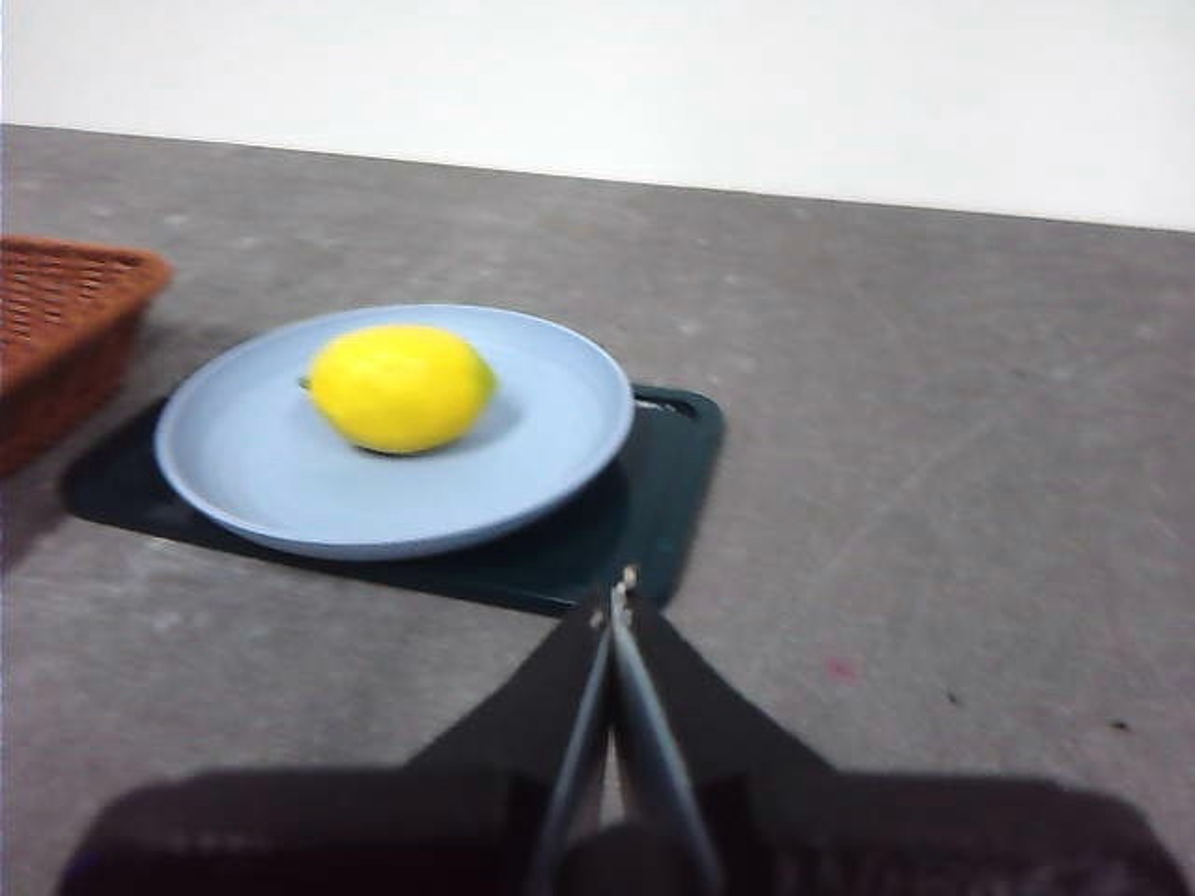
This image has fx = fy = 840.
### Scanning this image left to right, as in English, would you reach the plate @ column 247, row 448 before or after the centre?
before

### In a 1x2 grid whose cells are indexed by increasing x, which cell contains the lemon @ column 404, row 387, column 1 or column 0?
column 0

